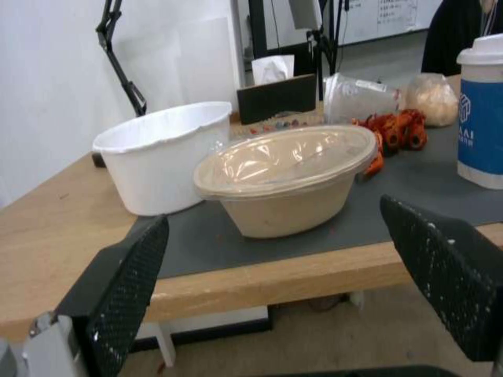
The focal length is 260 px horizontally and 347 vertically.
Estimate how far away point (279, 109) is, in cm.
73.7
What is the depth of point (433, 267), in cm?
8.6
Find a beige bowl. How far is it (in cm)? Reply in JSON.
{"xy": [282, 182], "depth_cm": 22.8}
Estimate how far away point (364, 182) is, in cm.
35.5
